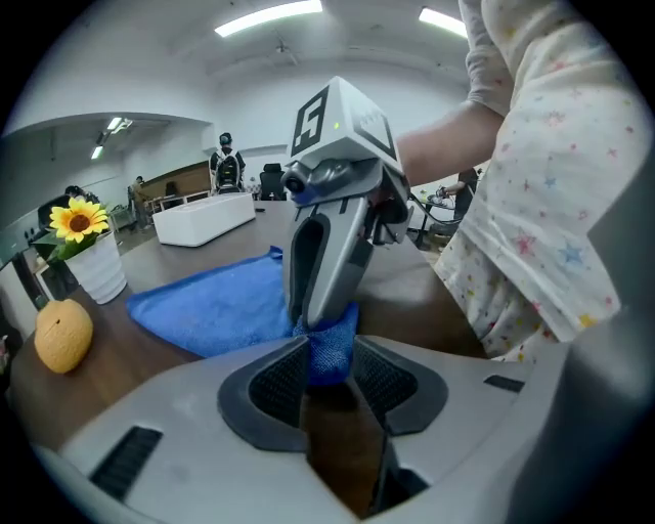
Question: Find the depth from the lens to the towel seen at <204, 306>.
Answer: 14.1 cm

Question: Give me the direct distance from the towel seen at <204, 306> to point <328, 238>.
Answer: 15.7 cm

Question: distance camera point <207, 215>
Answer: 29.8 cm

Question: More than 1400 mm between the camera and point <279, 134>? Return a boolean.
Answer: true

